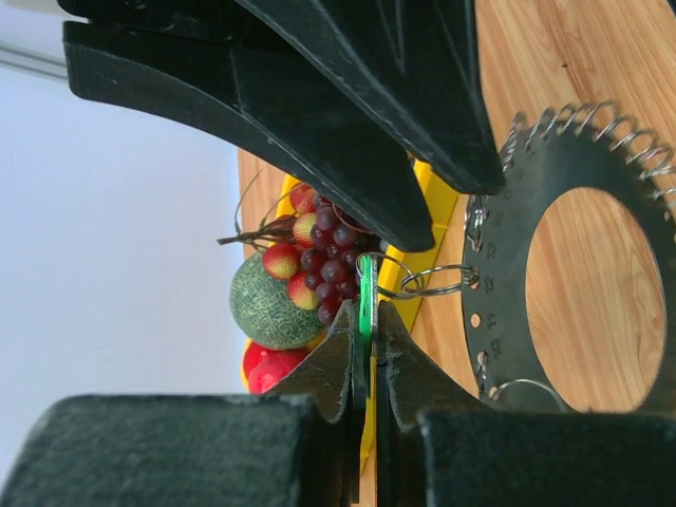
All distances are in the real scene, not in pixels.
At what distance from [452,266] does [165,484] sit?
370 millimetres

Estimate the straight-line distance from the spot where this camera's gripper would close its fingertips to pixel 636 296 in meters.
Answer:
0.207

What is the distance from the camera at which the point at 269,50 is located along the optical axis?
6.02 inches

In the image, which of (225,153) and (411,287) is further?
(225,153)

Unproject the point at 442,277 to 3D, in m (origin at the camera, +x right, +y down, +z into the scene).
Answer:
(0.095, 0.022, 0.410)

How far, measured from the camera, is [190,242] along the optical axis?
832mm

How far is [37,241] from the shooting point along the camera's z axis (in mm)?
714

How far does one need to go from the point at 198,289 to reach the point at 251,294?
0.351 metres

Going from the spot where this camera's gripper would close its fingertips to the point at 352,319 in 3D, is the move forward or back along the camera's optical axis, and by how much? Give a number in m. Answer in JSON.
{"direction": "back", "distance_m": 0.024}

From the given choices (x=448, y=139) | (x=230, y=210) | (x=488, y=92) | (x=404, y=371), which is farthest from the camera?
(x=230, y=210)

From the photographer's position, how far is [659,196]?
0.847ft

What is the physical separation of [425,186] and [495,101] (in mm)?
94

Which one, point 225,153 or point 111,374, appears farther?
point 225,153

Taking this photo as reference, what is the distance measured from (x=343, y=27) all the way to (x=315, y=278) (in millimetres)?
323

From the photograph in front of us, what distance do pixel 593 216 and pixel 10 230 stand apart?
76.7 centimetres

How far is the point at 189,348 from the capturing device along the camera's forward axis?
29.99 inches

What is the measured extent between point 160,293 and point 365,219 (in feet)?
2.307

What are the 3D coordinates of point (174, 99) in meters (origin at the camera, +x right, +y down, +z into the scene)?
(-0.049, -0.047, 0.143)

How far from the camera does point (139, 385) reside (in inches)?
27.83

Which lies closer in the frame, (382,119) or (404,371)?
(404,371)

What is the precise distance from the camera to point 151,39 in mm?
138

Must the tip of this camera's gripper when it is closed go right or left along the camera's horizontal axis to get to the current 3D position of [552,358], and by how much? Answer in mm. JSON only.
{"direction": "right", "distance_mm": 140}

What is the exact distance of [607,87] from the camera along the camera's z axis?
0.291m

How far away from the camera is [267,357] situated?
22.20 inches

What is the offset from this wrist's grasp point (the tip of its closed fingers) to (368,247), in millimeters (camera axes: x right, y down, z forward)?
(16, -24, 252)

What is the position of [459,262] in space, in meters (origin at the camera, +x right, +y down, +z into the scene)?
(0.108, 0.008, 0.395)

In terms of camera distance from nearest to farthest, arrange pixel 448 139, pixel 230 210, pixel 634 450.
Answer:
pixel 634 450
pixel 448 139
pixel 230 210
